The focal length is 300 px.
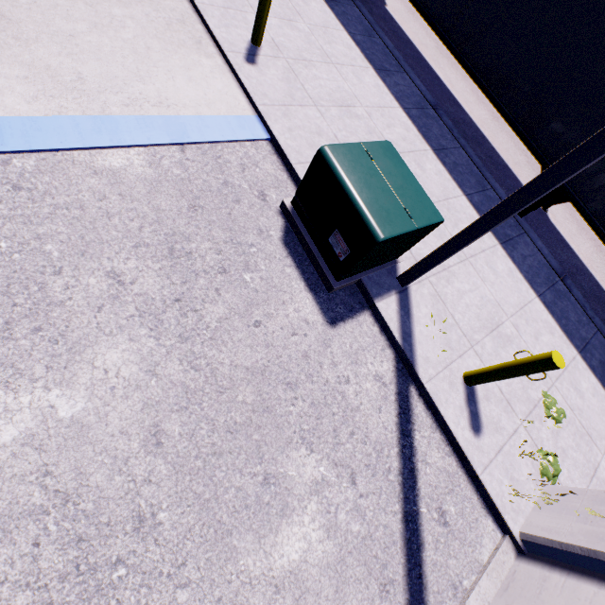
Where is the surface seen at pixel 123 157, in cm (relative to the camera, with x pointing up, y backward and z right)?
(181, -378, -224)

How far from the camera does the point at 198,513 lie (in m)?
2.65

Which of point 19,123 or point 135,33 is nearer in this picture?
point 19,123

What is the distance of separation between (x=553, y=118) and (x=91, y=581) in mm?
9258

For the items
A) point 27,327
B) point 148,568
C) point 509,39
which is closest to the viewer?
point 148,568

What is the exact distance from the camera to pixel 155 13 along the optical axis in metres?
5.04

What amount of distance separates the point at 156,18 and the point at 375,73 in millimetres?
4676

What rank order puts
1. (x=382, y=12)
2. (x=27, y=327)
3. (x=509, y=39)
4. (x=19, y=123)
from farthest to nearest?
(x=382, y=12) > (x=509, y=39) > (x=19, y=123) > (x=27, y=327)

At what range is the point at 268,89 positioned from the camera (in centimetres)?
525

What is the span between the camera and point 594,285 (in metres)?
7.66

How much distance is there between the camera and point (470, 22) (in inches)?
251

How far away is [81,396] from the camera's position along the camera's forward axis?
105 inches

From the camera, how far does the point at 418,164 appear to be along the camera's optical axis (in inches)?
243

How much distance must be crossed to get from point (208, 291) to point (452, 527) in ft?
12.9

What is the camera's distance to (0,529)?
2.18m

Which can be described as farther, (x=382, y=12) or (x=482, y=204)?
(x=382, y=12)

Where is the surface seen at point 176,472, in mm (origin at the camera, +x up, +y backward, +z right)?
(-1521, -2711, -1131)

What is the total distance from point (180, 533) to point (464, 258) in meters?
5.66

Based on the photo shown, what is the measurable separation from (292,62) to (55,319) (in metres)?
6.08

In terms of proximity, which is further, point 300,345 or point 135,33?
point 135,33

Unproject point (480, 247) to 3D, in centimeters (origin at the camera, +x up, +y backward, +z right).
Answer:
(107, -585, 344)

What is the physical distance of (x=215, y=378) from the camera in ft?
10.3

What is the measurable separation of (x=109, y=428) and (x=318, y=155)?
11.6 feet
